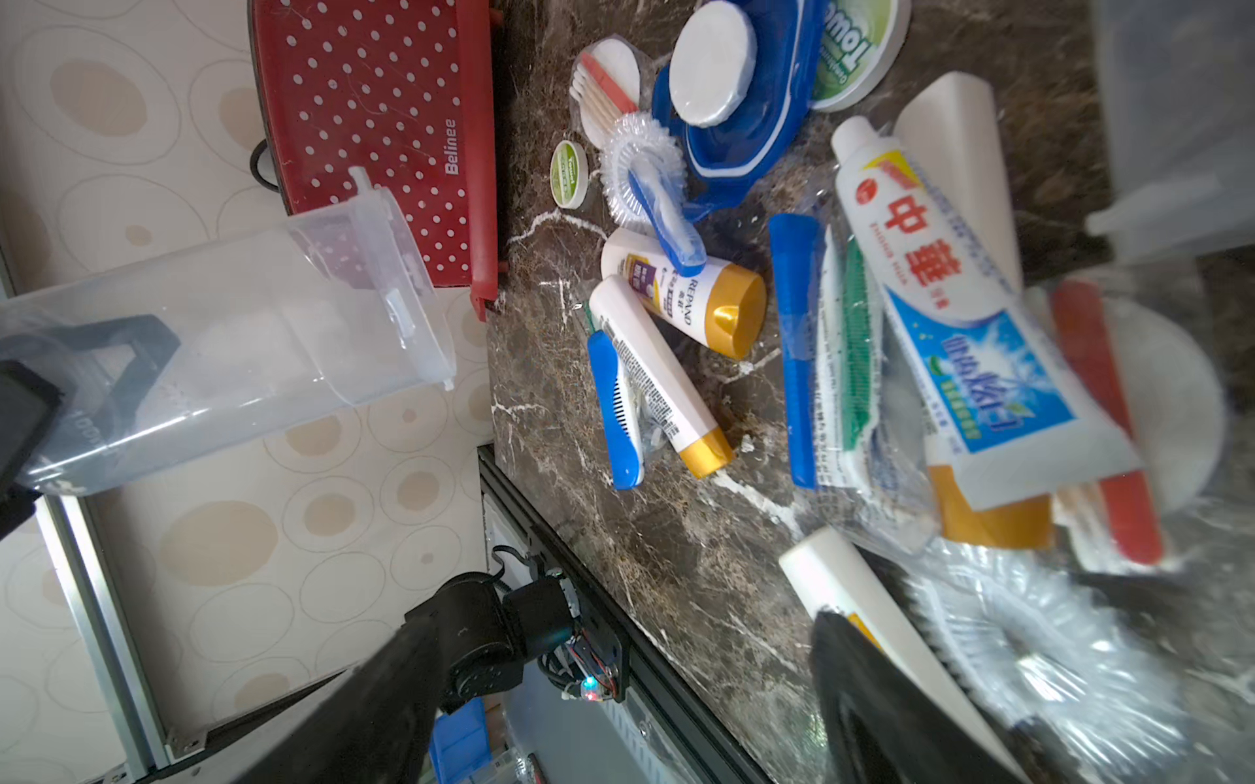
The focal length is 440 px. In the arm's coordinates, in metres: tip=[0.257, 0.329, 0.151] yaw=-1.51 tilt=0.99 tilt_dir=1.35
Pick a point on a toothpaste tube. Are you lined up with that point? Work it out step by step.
Toothpaste tube: at (952, 305)
Where the gripper would land if it went straight down: (847, 521)
Offset right in the picture ≈ 0.023 m
Offset up in the picture ≈ 0.066 m
Picture right, in the arm's axes = (cos(yaw), sin(yaw)) = (cos(-1.51), sin(-1.51)) = (0.061, -0.998)
Picture up, in the arm's axes = (-sin(yaw), cos(yaw)) = (0.998, 0.061)
Move = offset right · picture right + offset up · picture up = 0.023 · (0.061, -0.998) + 0.066 · (0.998, 0.061) = (0.067, -0.019) m
Target = tip + move = (0.257, 0.329) + (0.067, -0.019) = (0.324, 0.310) m
Distance to move = √(0.067² + (-0.019)²) = 0.070 m
Lined up (within 0.02 m)? 0.070 ≥ 0.02, so no
